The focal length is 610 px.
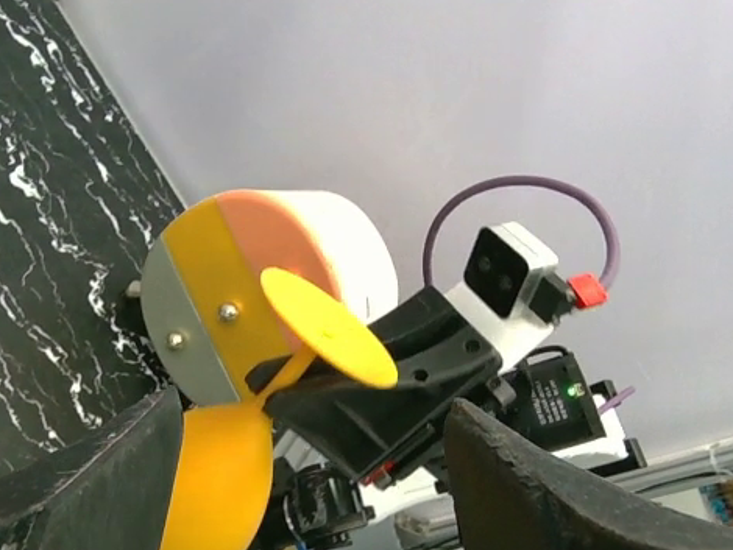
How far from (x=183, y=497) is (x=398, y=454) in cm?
11.4

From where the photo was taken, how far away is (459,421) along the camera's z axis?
4.98 inches

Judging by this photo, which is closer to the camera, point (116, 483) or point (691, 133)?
point (116, 483)

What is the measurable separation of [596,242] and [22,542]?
2.504 feet

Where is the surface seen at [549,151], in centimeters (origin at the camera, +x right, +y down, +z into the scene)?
(21.2, -14.3, 74.0)

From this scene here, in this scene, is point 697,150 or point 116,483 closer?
point 116,483

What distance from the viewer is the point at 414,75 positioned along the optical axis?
29.87 inches

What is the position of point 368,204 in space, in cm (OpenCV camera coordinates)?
(0.2, -9.3, 82.5)

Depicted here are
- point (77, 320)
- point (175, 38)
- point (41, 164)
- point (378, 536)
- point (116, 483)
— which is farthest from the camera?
point (378, 536)

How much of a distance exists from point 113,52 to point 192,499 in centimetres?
79.2

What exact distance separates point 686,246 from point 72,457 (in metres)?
0.762

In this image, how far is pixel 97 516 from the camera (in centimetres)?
8.8

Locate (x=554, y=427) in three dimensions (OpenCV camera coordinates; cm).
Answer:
(11.4, 9.3, 37.7)

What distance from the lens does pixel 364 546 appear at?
0.849 m

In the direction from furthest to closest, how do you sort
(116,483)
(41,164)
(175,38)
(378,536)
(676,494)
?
(378,536) → (175,38) → (676,494) → (41,164) → (116,483)

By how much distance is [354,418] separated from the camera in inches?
11.71

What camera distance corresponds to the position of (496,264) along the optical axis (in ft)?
1.125

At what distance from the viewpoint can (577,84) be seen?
2.327 ft

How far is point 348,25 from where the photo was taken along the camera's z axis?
76.2cm

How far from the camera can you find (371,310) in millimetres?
632

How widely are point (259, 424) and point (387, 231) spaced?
1.877 ft

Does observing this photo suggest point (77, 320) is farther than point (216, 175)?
No

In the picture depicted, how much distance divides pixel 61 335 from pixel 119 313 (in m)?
0.084
